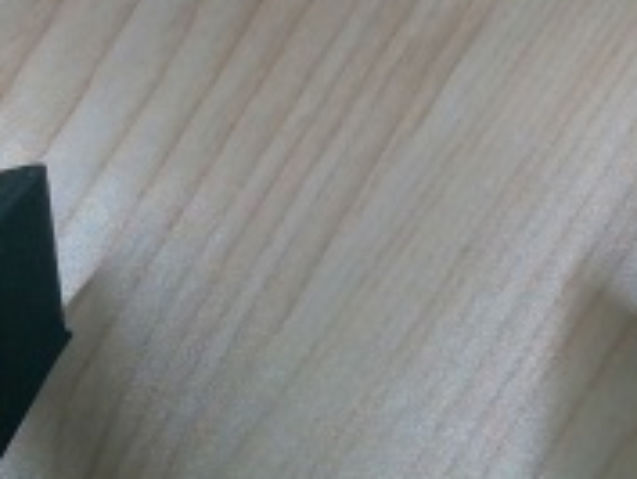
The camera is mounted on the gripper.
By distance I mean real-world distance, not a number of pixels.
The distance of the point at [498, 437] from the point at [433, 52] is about 5.9 centimeters.
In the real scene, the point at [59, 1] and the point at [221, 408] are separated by 7.1 centimeters, point to point.
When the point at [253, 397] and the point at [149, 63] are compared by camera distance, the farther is the point at [149, 63].
